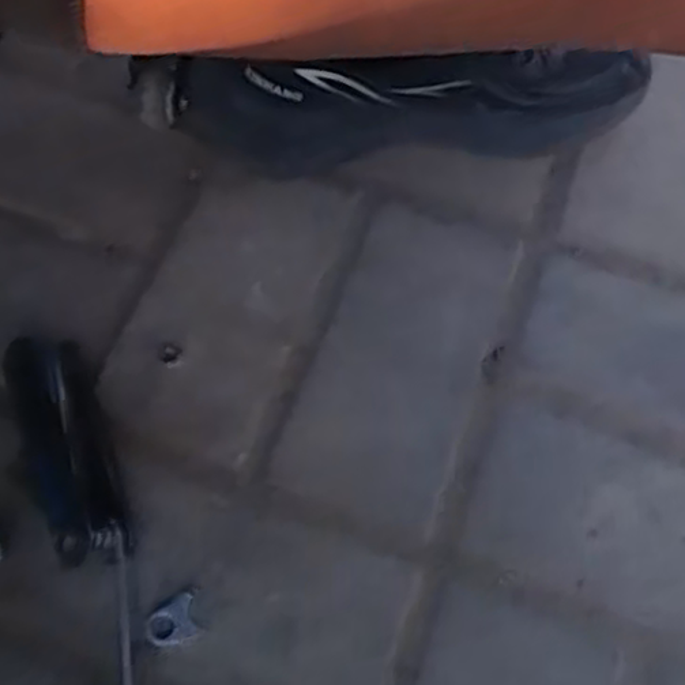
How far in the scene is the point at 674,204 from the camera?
1.868 ft

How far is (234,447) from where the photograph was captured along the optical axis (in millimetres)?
473

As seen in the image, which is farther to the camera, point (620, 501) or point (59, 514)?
point (620, 501)

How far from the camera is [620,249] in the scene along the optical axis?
21.93 inches

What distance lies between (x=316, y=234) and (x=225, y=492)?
15.9cm

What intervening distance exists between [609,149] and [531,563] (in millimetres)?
270

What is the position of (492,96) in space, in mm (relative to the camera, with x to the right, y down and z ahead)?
(82, -135, 518)

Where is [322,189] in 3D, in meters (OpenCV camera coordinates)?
(-0.012, -0.088, 0.546)

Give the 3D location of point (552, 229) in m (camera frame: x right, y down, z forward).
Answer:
(0.123, -0.066, 0.558)

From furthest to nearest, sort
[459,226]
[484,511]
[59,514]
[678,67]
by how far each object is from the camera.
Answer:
1. [678,67]
2. [459,226]
3. [484,511]
4. [59,514]

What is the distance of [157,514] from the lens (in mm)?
444

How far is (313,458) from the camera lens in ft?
1.545

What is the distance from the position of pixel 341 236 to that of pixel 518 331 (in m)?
0.112

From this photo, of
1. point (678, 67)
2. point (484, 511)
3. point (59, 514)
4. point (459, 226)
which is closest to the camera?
point (59, 514)

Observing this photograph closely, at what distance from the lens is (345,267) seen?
20.82 inches

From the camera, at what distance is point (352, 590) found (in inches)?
17.46

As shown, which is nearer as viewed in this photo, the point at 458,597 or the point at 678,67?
the point at 458,597

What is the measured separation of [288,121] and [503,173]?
5.51 inches

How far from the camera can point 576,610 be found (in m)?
0.448

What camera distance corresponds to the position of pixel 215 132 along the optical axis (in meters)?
0.549

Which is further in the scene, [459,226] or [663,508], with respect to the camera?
[459,226]

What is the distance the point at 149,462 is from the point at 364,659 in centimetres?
13.6

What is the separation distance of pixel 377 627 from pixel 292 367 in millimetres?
139
